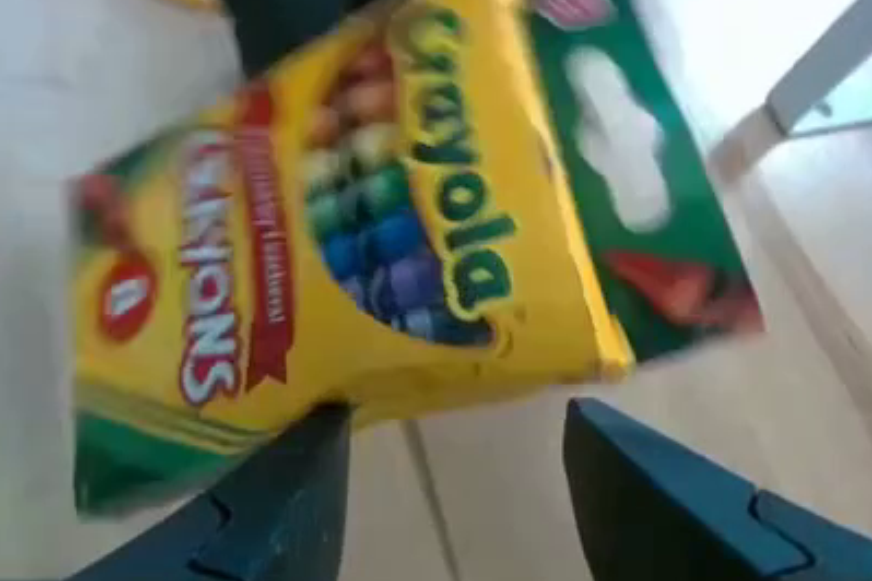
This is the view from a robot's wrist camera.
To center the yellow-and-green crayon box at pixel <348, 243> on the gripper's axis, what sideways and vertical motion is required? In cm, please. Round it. 2 cm left and 3 cm up
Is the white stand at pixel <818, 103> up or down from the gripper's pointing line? up
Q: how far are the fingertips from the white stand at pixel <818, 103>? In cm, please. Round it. 17 cm
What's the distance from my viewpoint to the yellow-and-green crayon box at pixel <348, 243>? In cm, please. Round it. 10 cm
